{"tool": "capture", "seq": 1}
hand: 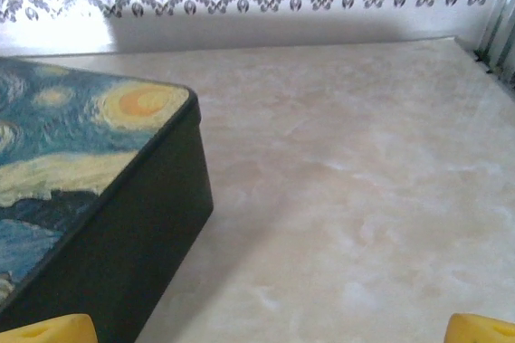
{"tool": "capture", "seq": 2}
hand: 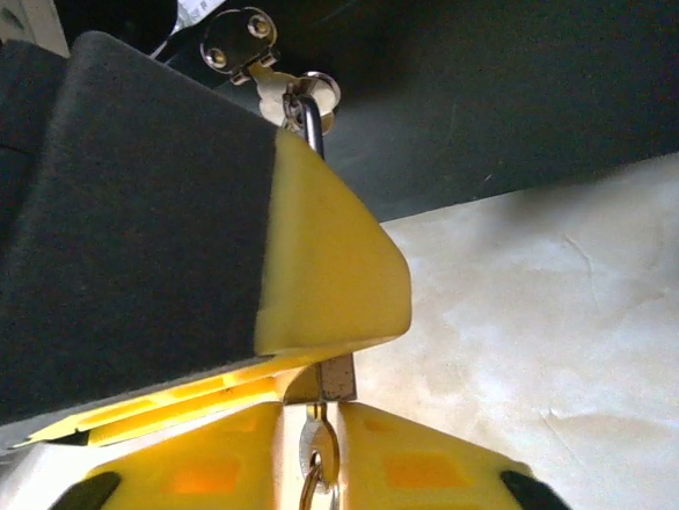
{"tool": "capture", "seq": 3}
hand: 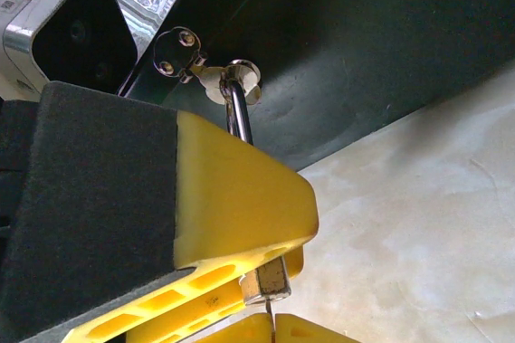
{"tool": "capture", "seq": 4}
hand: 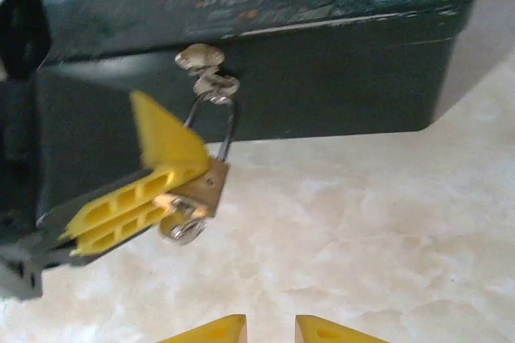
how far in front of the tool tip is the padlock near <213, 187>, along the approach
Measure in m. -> 0.071 m.
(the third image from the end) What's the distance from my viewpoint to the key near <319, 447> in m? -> 0.103 m.
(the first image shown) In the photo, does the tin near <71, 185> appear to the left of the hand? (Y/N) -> Y.
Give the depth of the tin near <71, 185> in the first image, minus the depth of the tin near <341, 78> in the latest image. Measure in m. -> -0.044 m.
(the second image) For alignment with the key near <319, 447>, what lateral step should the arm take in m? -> Right by 0.002 m.
